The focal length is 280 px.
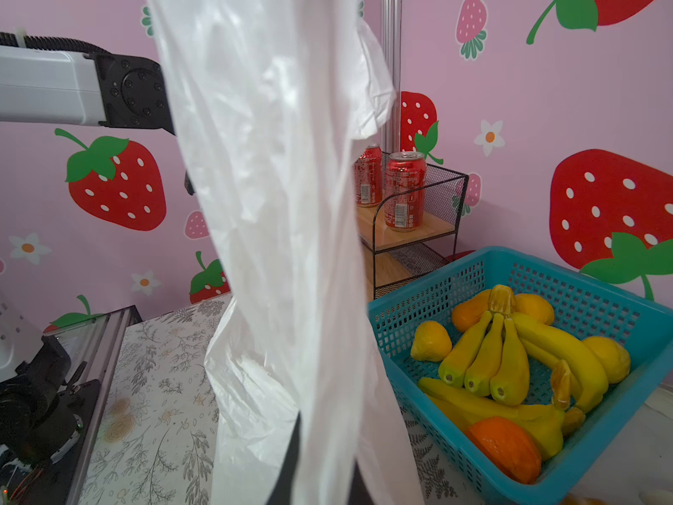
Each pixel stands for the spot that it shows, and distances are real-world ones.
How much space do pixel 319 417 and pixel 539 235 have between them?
1.880 ft

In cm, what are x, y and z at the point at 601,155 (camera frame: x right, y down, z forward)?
(37.2, -12.9, 41.8)

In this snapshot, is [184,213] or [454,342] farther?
[184,213]

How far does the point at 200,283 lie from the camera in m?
0.704

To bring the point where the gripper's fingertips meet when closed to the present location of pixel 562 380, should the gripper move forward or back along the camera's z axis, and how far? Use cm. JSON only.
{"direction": "forward", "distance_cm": 20.0}

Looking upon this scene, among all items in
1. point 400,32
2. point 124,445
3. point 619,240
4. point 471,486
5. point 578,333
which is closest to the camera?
point 471,486

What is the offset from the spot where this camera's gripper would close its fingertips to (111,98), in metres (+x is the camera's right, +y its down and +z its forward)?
(-0.196, -0.178, 0.144)

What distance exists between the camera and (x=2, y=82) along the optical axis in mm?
212

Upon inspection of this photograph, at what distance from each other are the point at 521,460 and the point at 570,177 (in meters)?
0.390

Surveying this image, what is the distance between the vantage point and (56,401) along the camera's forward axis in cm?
36.9

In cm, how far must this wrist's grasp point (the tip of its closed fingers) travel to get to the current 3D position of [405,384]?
25.6

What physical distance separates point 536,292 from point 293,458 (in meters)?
0.567

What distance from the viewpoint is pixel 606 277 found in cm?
45.0

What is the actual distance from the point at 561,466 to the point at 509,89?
510mm

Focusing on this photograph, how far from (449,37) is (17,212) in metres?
0.897

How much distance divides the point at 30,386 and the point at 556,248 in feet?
2.537

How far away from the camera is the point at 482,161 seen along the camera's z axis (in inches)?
22.89

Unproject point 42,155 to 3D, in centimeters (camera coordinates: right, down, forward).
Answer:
(-54.3, -16.7, 48.5)

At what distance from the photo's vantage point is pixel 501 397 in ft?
1.084

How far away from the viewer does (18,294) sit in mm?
545

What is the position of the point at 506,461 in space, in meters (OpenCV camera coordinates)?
(0.157, 0.181, 0.277)

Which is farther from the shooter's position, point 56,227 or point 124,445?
point 56,227

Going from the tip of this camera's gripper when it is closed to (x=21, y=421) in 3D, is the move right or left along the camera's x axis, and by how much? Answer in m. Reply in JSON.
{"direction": "left", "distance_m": 0.369}

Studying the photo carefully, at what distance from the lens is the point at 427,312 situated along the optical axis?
1.624ft

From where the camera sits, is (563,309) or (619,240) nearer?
(619,240)

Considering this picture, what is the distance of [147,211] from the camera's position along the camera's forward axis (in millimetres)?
592

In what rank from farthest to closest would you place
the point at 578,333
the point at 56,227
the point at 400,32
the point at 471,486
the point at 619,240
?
1. the point at 400,32
2. the point at 56,227
3. the point at 578,333
4. the point at 619,240
5. the point at 471,486
